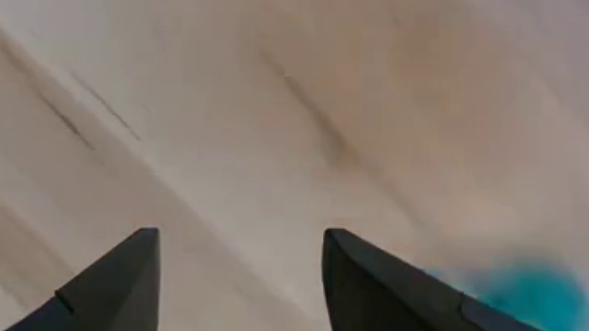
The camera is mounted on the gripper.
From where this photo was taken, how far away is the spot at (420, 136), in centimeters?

14.3

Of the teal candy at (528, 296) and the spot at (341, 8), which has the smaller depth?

spot at (341, 8)

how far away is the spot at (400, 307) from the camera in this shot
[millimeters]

79

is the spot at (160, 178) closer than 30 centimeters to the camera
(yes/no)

yes

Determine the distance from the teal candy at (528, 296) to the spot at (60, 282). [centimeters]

14.1

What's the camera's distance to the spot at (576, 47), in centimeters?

13.5

